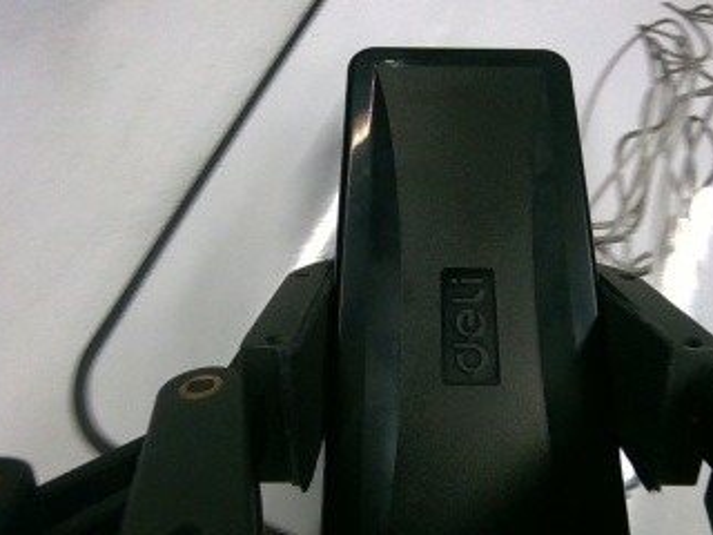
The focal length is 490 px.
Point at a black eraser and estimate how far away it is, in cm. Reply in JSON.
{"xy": [464, 299], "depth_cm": 7.9}
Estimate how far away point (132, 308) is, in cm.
12.1
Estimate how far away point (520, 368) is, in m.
0.076
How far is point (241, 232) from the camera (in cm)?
12.7
